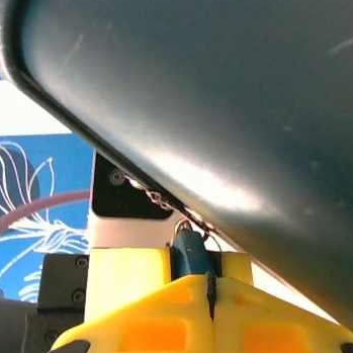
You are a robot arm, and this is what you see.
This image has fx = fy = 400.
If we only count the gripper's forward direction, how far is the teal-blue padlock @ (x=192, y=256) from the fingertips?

Roughly 14 mm ahead of the tips.

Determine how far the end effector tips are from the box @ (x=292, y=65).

Something like 65 mm.

